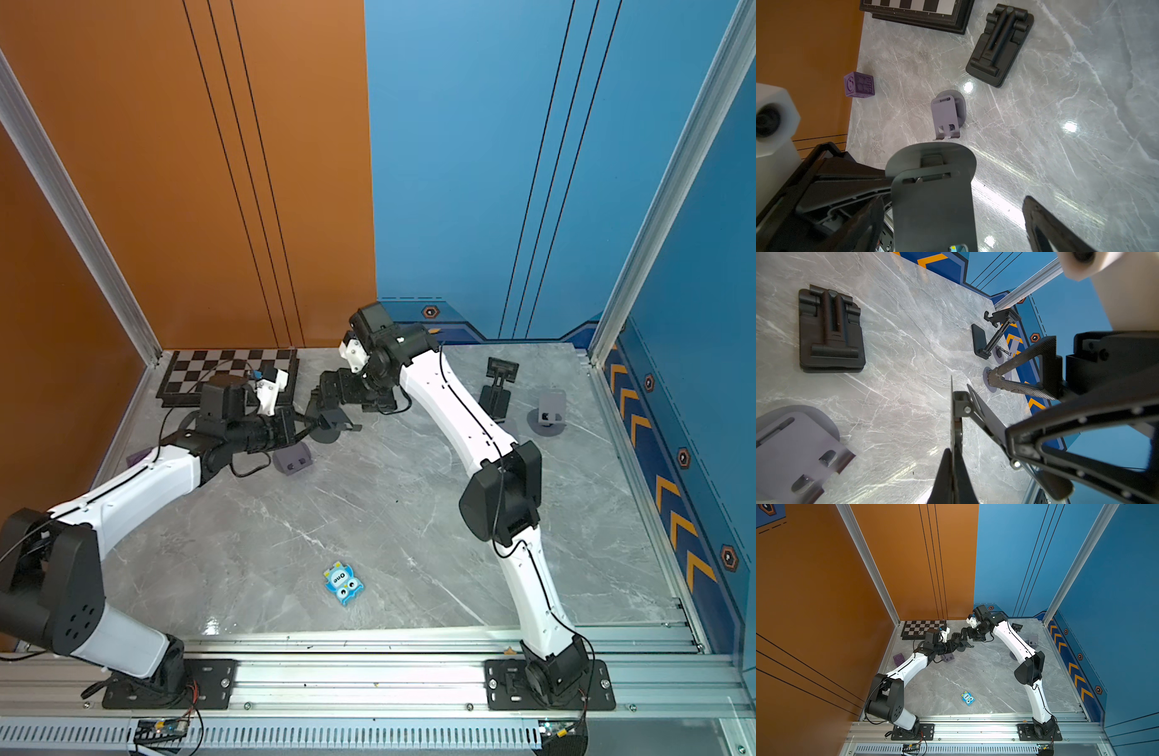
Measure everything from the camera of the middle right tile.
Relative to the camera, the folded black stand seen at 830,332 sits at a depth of 18 cm.
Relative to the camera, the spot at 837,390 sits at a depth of 20 cm.
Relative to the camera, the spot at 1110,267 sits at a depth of 8 cm.
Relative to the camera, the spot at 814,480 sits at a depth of 15 cm.
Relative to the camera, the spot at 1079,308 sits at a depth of 55 cm.
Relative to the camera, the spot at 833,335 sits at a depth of 18 cm.
